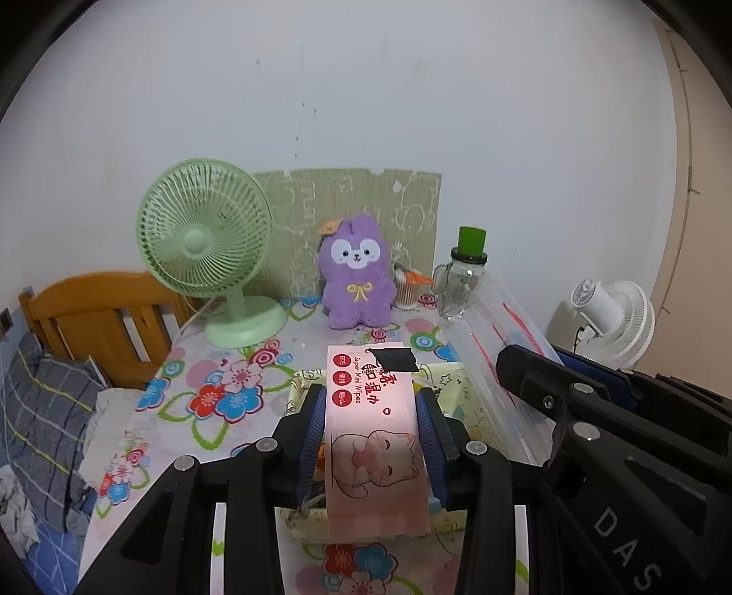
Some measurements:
Would the purple plush toy lead if the purple plush toy and the green desk fan got reeled in toward the camera together?
No.
From the camera's angle, does the purple plush toy head right if it's pushed at the green desk fan?
No.
To move the view from the green desk fan over to the purple plush toy, should the frame pan left or right?
Right.
Assuming they are the same real size, which would fill less of this camera's frame, the green desk fan or the purple plush toy?
The purple plush toy.
